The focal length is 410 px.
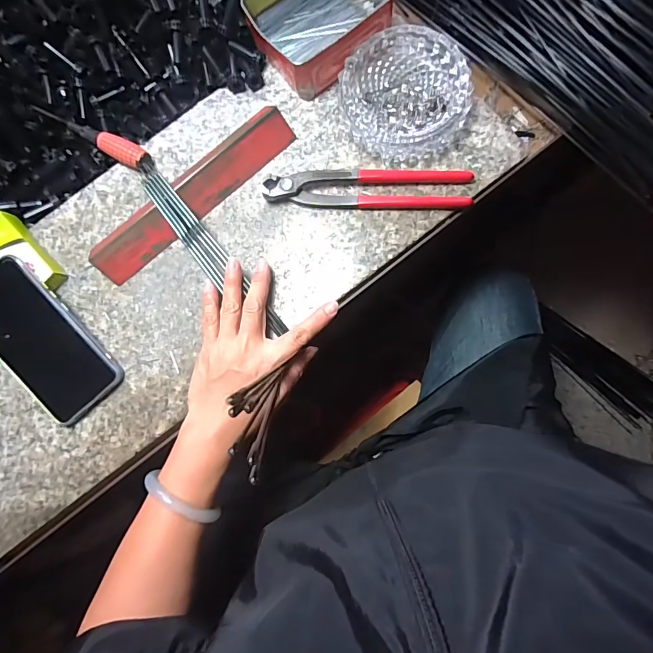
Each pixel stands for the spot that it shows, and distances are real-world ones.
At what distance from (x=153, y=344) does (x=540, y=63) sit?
46.3 cm

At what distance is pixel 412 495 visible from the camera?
348mm

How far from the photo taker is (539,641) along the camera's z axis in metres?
0.193

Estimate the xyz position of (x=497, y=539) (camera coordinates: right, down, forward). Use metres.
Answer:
(0.104, 0.129, 0.249)

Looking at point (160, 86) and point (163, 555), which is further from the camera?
point (160, 86)

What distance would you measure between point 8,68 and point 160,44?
0.148m

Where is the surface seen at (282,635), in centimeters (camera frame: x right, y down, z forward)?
(-2.7, 19.1, 26.1)

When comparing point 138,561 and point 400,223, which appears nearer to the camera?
point 138,561

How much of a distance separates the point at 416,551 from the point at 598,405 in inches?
41.46

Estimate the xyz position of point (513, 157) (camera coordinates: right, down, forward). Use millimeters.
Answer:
(181, -164, 390)

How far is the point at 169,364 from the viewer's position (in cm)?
40.2

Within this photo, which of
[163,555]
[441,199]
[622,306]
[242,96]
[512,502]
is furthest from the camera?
[622,306]

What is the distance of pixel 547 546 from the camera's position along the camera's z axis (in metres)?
0.230

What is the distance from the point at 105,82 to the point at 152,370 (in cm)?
30.0

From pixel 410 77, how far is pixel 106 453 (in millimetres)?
468

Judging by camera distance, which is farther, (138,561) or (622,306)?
(622,306)

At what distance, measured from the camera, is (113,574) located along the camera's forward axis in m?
0.334

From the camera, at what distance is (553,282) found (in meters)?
1.117

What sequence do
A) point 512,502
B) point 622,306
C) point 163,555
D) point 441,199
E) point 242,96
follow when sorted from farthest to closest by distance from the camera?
1. point 622,306
2. point 242,96
3. point 441,199
4. point 163,555
5. point 512,502

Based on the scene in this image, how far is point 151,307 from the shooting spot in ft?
1.350

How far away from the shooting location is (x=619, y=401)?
1.078 meters

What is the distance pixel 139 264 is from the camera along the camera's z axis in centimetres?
41.3

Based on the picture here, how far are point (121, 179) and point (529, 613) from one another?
489 mm
